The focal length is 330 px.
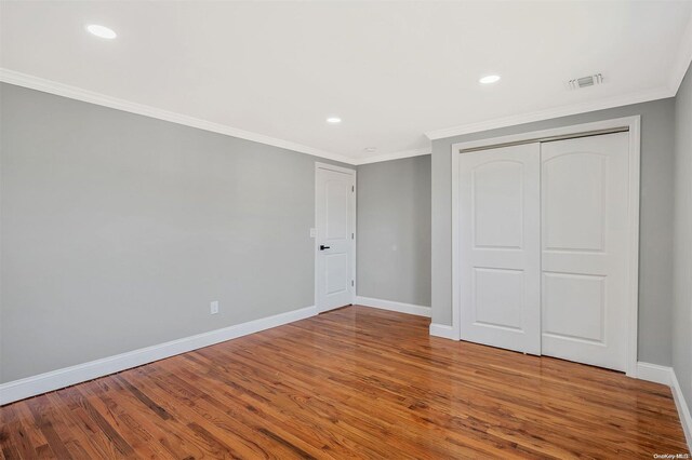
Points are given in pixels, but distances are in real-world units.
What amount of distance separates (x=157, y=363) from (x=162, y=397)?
76 centimetres

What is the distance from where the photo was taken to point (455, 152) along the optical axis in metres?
3.81

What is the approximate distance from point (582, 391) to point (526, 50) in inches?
102

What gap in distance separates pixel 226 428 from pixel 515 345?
113 inches

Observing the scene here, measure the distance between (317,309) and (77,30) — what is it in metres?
3.99

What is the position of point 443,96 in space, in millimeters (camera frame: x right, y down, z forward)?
(853, -1164, 2869)

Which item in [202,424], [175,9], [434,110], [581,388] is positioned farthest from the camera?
[434,110]

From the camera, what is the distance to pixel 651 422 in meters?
2.17

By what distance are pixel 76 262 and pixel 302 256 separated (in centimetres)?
256

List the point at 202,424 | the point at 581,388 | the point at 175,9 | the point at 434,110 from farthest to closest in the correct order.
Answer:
1. the point at 434,110
2. the point at 581,388
3. the point at 202,424
4. the point at 175,9

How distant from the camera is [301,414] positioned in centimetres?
230

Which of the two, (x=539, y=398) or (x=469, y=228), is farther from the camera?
(x=469, y=228)

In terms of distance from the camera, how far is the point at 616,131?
2.94 meters

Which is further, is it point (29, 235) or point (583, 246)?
point (583, 246)

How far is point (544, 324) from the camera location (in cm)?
332

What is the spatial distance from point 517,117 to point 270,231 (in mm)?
3132

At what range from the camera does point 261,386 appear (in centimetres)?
272

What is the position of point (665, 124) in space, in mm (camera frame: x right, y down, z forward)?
(2654, -876, 2734)

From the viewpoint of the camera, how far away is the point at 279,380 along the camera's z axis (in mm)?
2812

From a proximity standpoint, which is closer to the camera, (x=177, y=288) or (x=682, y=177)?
(x=682, y=177)

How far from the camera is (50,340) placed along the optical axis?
2.62 meters

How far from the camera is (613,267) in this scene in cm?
297

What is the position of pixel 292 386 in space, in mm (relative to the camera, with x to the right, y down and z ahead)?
(-442, 1289, 2717)
